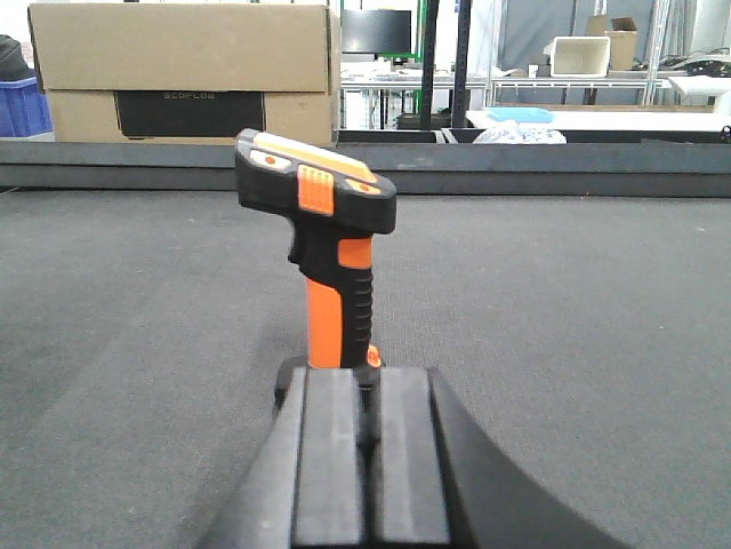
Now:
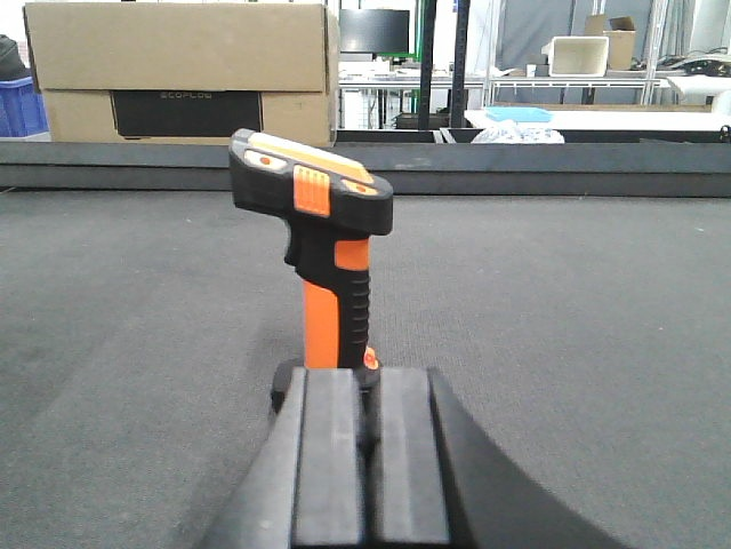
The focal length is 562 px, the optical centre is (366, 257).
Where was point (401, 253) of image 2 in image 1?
[403, 252]
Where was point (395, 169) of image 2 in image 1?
[398, 169]
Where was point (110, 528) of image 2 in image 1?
[116, 523]
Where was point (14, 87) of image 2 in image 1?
[17, 87]
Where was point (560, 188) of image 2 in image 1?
[561, 188]
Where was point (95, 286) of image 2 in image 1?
[99, 285]
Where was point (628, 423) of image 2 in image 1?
[629, 421]
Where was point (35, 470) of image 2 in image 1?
[42, 466]
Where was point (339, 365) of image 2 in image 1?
[342, 363]
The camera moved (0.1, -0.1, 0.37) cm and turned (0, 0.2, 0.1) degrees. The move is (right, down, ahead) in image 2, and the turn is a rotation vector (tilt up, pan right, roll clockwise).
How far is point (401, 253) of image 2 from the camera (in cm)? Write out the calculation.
Same point in image 1: (403, 252)
Lens distortion: small
With the camera's turn undone = (403, 252) rotated by (0, -0.2, -0.1) degrees = (401, 252)
Disparity in y = 252 - 253 = -1 px, too small to triangulate
Depth by eye ≈ 70.1 cm
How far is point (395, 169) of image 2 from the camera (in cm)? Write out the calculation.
Same point in image 1: (398, 169)
Lens distortion: small
With the camera's turn undone = (398, 169) rotated by (0, -0.2, -0.1) degrees = (396, 169)
Disparity in x = 396 - 395 = 1 px, too small to triangulate
Depth by eye ≈ 97.0 cm
